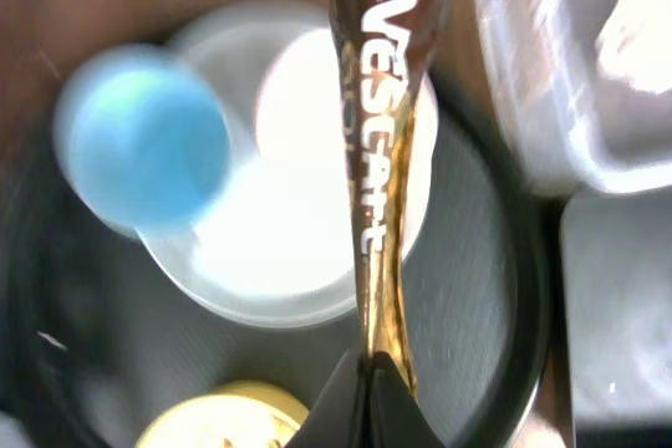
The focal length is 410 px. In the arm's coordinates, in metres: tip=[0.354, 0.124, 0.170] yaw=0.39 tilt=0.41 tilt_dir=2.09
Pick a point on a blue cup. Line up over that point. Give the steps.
Blue cup: at (140, 128)
Spot straight below the gripper: (380, 269)
Offset right in the picture: about -0.110 m
Offset up in the picture: about 0.075 m
Picture right, in the arm's axes = (cos(yaw), sin(yaw)) = (cos(0.39), sin(0.39)) = (0.925, 0.380)
Picture up, in the arm's axes = (-sin(yaw), cos(yaw)) = (-0.380, 0.925)
Move = offset right * picture right + offset up * picture up = -0.110 * (0.925, 0.380) + 0.075 * (-0.380, 0.925) = (-0.130, 0.028) m
Goal = tip + move = (0.354, 0.124) + (-0.130, 0.028) = (0.224, 0.152) m
Length of the move = sqrt((-0.130)^2 + 0.028^2) = 0.133 m
Lined up to begin with (within 0.02 m)? 0.133 >= 0.02, so no
